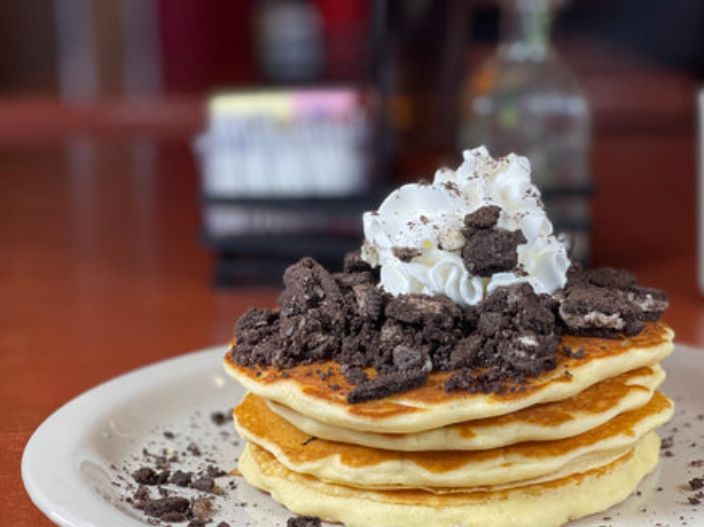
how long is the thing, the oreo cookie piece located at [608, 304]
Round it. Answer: A ruler laid along the oreo cookie piece located at [608, 304] would read about 3 centimeters.
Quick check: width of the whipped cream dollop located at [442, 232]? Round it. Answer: The whipped cream dollop located at [442, 232] measures 6 centimeters across.
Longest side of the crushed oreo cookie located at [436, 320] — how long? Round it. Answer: A ruler laid along the crushed oreo cookie located at [436, 320] would read about 13 centimeters.
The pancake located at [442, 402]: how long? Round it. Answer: The real-world length of the pancake located at [442, 402] comes to approximately 13 centimeters.
